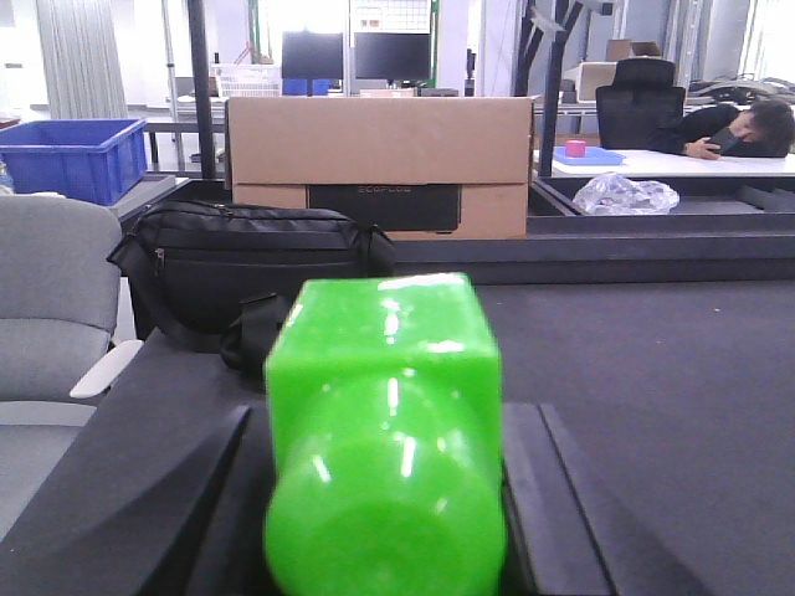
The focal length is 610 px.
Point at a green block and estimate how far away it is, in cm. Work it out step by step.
Pixel: (383, 371)
Opposite edges: (271, 434), (501, 434)
Size in pixels = 501 − 271 = 230 px
Actual size ≈ 3.3 cm
Distance = focal length × actual size / size in pixels = 610 × 3.3 / 230 = 8.8 cm
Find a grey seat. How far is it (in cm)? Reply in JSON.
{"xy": [49, 312], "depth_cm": 116.8}
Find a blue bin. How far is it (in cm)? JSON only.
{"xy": [70, 157], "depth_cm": 141.6}
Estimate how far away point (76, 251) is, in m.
1.149
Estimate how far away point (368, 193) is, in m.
0.933
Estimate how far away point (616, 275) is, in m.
0.972
